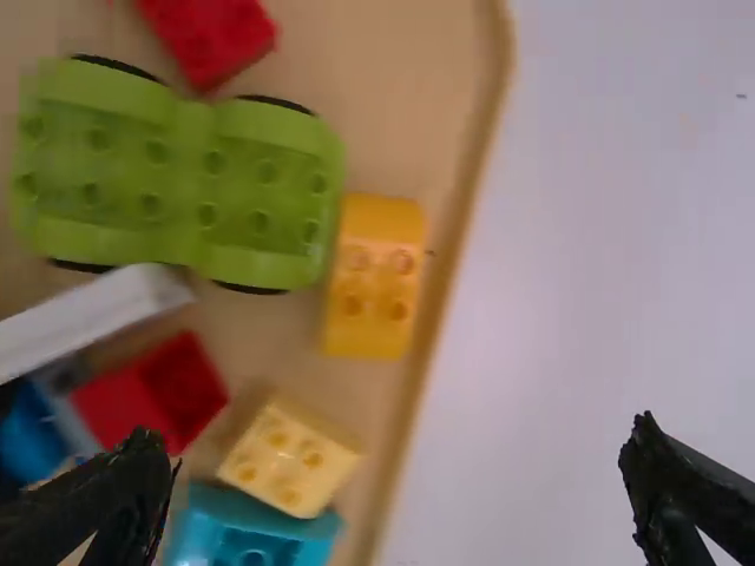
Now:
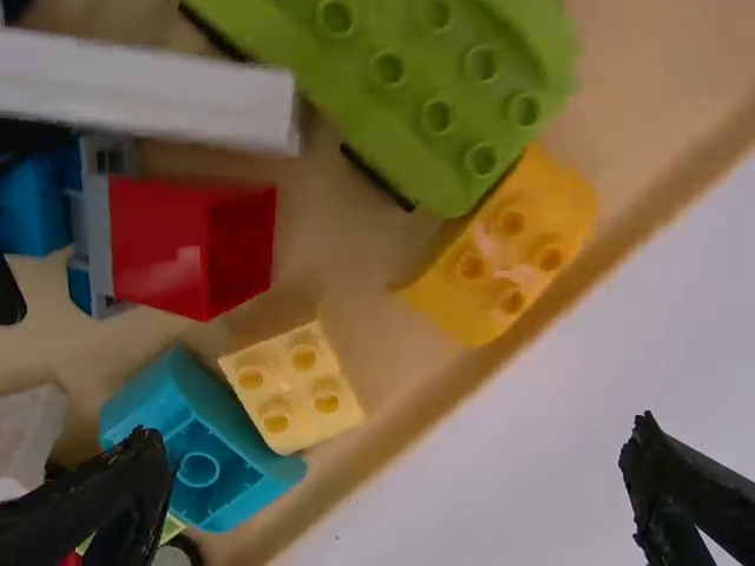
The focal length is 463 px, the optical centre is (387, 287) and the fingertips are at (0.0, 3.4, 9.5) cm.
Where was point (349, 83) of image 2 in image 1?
[185, 240]
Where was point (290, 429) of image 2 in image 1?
[305, 496]
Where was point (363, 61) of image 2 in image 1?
[187, 221]
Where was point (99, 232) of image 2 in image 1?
[82, 433]
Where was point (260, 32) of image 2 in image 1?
[105, 250]
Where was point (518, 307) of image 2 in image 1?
[406, 311]
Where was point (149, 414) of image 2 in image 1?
[192, 543]
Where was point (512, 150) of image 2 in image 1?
[322, 213]
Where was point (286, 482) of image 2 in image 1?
[327, 538]
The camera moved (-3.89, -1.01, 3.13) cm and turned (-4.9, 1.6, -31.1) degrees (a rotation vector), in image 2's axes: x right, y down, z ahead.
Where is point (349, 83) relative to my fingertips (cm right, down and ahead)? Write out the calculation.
Match in image 1: (185, 240)
Lens distortion: small
With the camera's turn undone = (185, 240) rotated by (4.9, -1.6, 31.1) degrees = (231, 96)
Disparity in x = 231 - 349 = -118 px
Pixels from centre = 231 - 387 = -156 px
Depth = (focal length · move right - pixels from centre · move ahead) / disparity = (463 · (-3.89) - (-156) · 3.13) / (-118) = (-1801.07 - (-488.28)) / (-118) = -1312.79 / (-118) = 11.1 cm
Right of the camera = (x - centre x) · depth / focal length = (349 - 387) · 11.1 / 463 = -0.9 cm
Down from the camera = (y - centre y) · depth / focal length = (83 - 287) · 11.1 / 463 = -4.9 cm
From the fingertips = (right, down, depth) - fingertips = (-0.9, -4.9, 11.1) - (0.0, 3.4, 9.5) = (-0.9, -8.3, 1.6) cm
Would the fingertips close on that exact spot? no
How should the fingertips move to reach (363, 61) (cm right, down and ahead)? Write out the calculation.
Match in image 1: (187, 221)
Lens distortion: small
With the camera's turn undone = (187, 221) rotated by (4.9, -1.6, 31.1) degrees = (243, 79)
Disparity in x = 243 - 363 = -120 px
Pixels from centre = 243 - 387 = -144 px
Depth = (focal length · move right - pixels from centre · move ahead) / disparity = (463 · (-3.89) - (-144) · 3.13) / (-120) = (-1801.07 - (-450.72)) / (-120) = -1350.35 / (-120) = 11.3 cm
Right of the camera = (x - centre x) · depth / focal length = (363 - 387) · 11.3 / 463 = -0.6 cm
Down from the camera = (y - centre y) · depth / focal length = (61 - 287) · 11.3 / 463 = -5.5 cm
From the fingertips = (right, down, depth) - fingertips = (-0.6, -5.5, 11.3) - (0.0, 3.4, 9.5) = (-0.6, -8.9, 1.8) cm
Would the fingertips close on that exact spot? no
